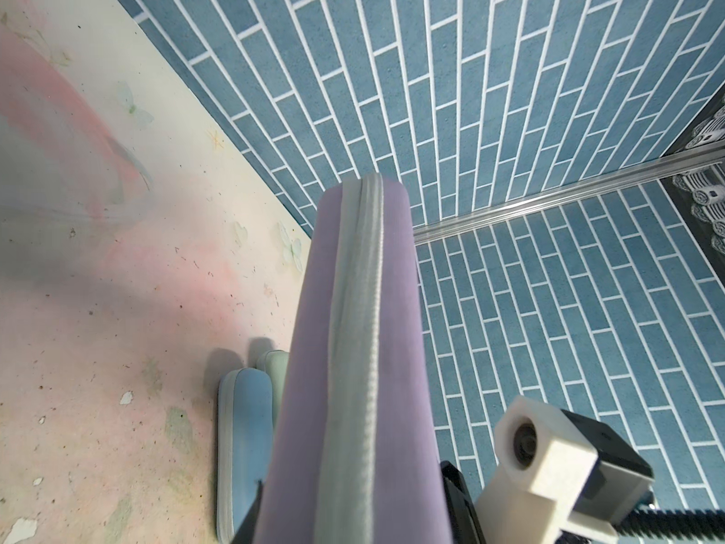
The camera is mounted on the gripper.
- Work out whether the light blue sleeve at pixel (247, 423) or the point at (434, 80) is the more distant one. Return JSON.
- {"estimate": "point at (434, 80)"}
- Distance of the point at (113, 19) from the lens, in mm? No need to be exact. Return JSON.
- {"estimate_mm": 323}
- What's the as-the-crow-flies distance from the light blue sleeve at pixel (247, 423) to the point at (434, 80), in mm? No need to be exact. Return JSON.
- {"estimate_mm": 529}
